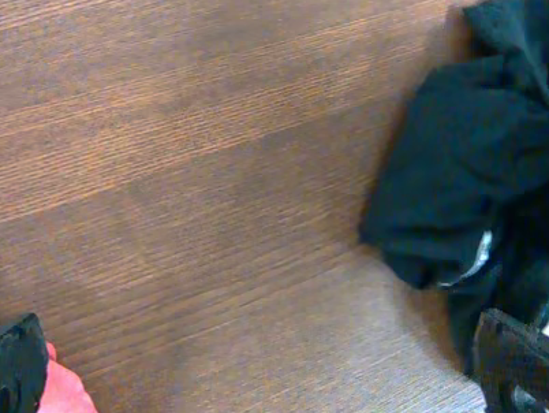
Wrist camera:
finger-to-black garment seen at x=515, y=121 gap ... 0.26 m
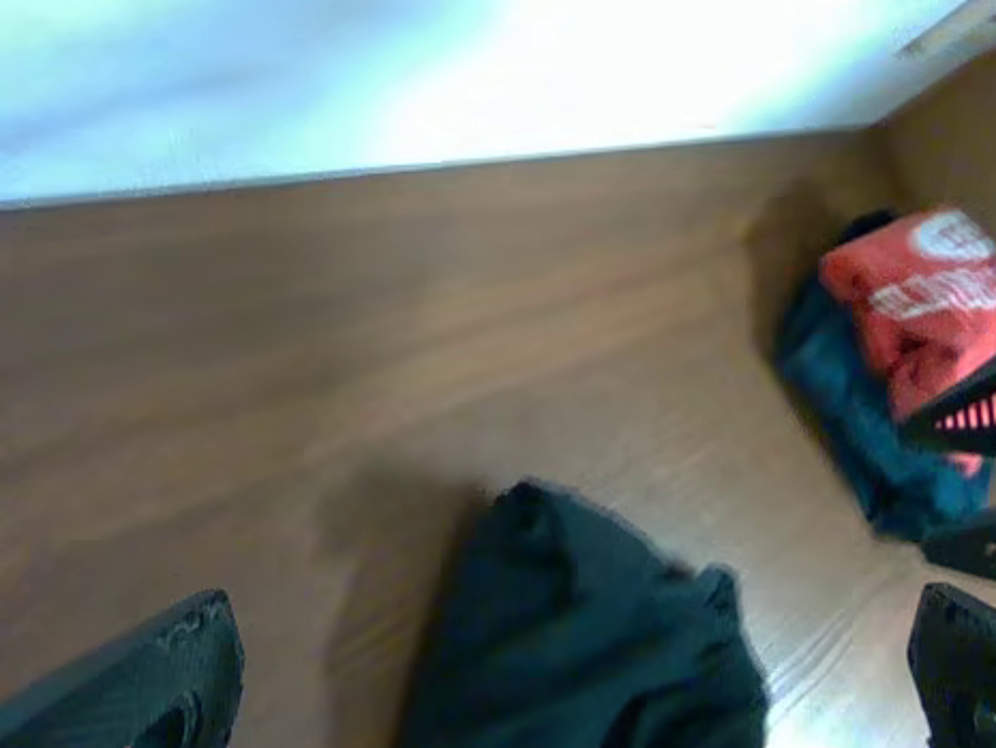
finger-to-dark cloth seen at x=585, y=667 gap ... 0.25 m
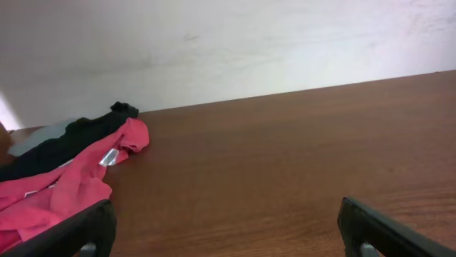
finger-to-dark cloth seen at x=58, y=150 gap ... 0.44 m
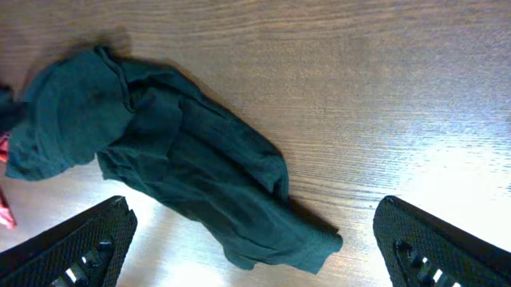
finger-to-fabric seen at x=117, y=108 gap ... 0.25 m
